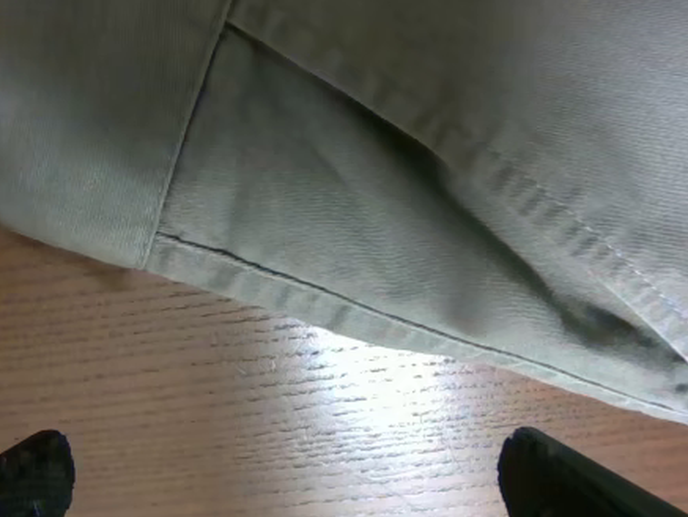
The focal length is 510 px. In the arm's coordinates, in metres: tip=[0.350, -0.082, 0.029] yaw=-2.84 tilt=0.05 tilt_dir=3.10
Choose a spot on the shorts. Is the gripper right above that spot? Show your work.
Shorts: pixel (413, 178)
Going straight down, the gripper lands at: (279, 335)
Gap right in the image ≈ 0.028 m
Gap up in the image ≈ 0.043 m
Image right, in the arm's axes = (cos(yaw), sin(yaw)) = (cos(-2.84), sin(-2.84)) = (-0.955, -0.297)
Image up, in the arm's axes = (-sin(yaw), cos(yaw)) = (0.297, -0.955)
Move = gap right × image right + gap up × image up = 0.028 × (-0.955, -0.297) + 0.043 × (0.297, -0.955) = (-0.014, -0.049) m
Target = tip + move = (0.350, -0.082) + (-0.014, -0.049) = (0.336, -0.131) m
Length of the move = √((-0.014)² + (-0.049)²) = 0.051 m
Lined up (within 0.02 m)? 0.051 ≥ 0.02, so no
